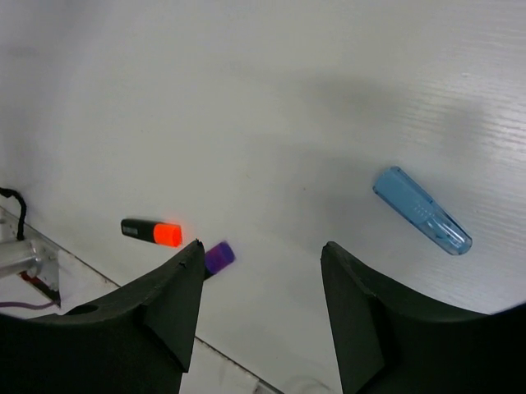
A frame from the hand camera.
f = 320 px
the blue stick width, estimated: 0.024 m
more distant: the blue stick or the orange highlighter: The orange highlighter
the blue stick longest dimension: 0.086 m
